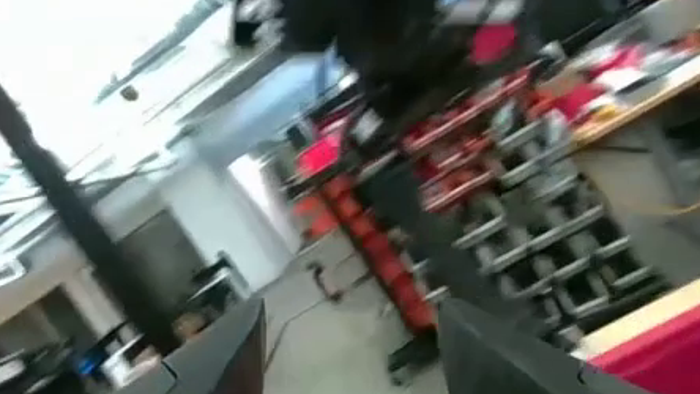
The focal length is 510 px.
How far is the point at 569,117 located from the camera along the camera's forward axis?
92.14 inches

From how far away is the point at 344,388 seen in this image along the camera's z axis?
3.180 meters

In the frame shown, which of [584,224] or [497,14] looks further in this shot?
[584,224]

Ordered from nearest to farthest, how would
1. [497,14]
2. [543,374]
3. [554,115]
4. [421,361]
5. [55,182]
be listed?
[543,374], [497,14], [55,182], [554,115], [421,361]

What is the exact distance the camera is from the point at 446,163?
226.9cm

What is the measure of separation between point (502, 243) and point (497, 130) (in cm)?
48.3

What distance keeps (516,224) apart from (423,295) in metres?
0.551

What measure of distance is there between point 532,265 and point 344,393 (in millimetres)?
1519

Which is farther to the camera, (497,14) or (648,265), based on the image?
(648,265)

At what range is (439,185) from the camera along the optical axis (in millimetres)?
2292

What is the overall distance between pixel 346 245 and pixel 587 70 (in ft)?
4.789

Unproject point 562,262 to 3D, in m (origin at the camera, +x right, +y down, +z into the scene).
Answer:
(0.885, 0.279, 2.213)

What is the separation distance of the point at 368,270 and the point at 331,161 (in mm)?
630

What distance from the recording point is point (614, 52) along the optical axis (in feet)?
8.295

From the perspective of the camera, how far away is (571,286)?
7.215 feet

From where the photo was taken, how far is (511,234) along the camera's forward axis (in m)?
2.244

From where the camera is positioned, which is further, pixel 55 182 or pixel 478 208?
pixel 478 208

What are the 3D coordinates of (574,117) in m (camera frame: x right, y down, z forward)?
(0.976, -0.344, 2.349)

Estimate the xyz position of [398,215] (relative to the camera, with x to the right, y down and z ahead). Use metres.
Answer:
(0.058, 0.024, 0.647)

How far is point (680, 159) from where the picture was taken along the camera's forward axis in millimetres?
2416

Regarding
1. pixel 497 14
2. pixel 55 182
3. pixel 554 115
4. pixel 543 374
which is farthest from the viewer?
pixel 554 115

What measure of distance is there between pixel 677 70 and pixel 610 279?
0.873 meters

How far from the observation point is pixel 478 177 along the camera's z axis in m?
2.245
